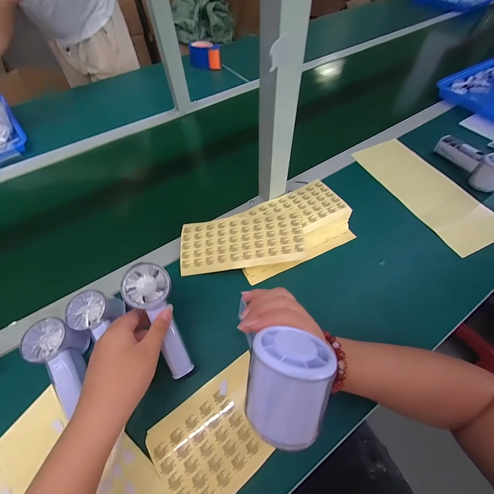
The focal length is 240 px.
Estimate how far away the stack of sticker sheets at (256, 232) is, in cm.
43.3
